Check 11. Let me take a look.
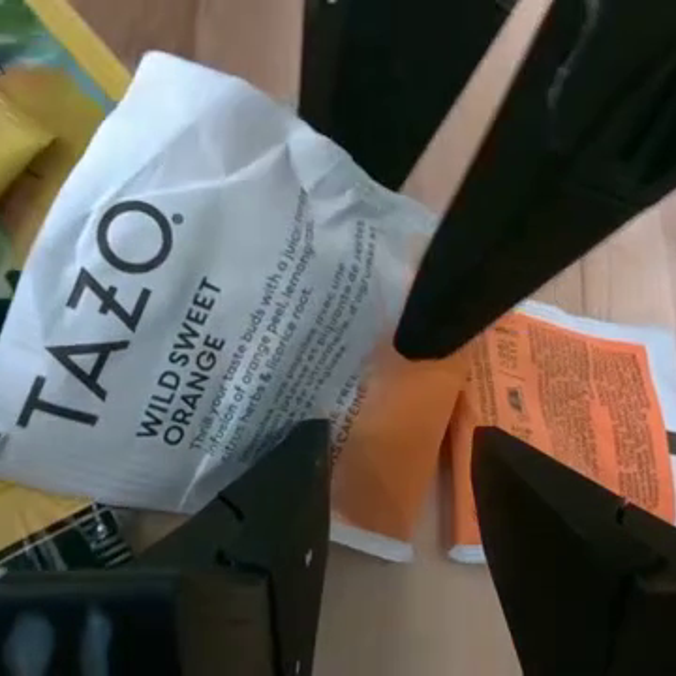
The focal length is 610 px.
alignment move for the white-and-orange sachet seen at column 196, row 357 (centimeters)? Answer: left by 3.2, up by 2.4
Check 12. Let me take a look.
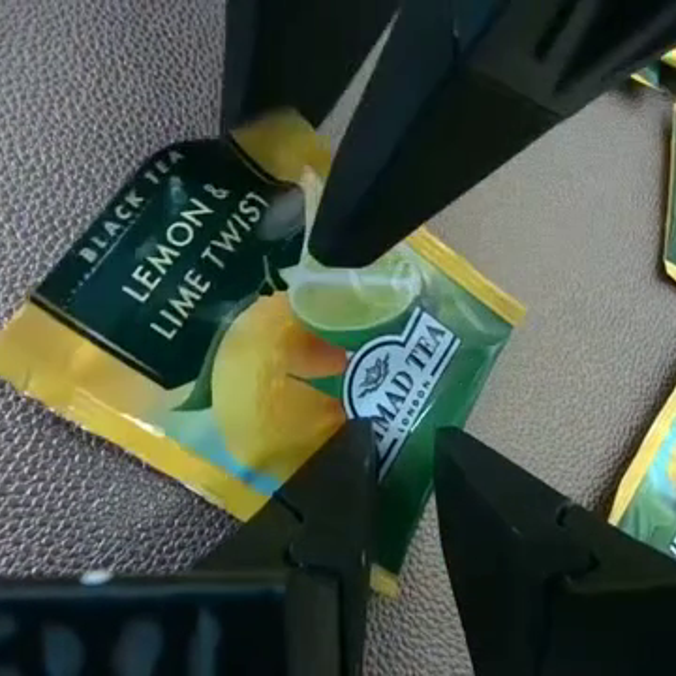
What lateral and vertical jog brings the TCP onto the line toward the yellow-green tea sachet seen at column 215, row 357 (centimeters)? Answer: left by 3.0, up by 2.2
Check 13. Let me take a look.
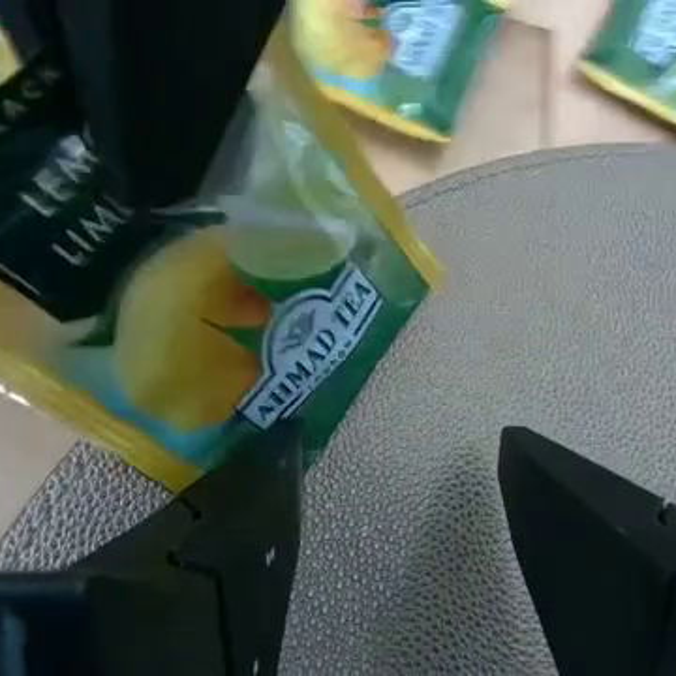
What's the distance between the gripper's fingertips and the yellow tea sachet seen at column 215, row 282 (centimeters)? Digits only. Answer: 4.5
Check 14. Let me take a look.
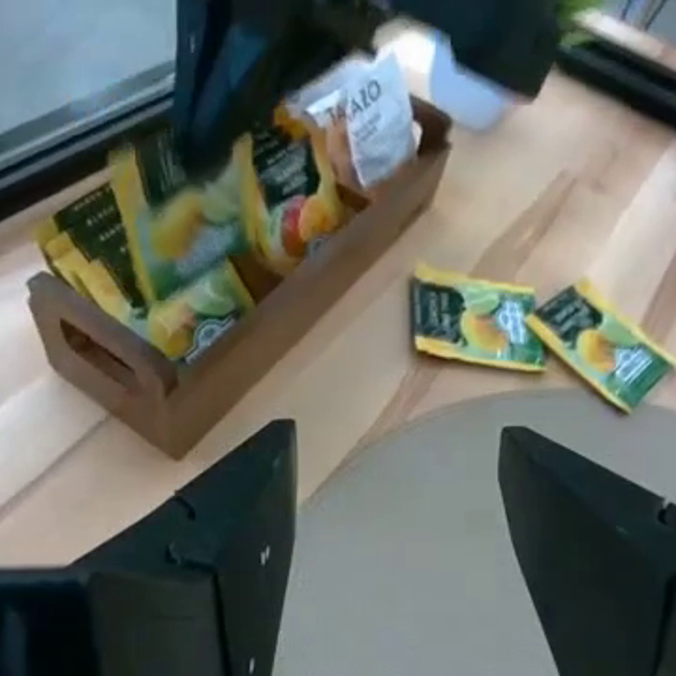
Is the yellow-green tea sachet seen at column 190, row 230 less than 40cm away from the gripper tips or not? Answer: Yes
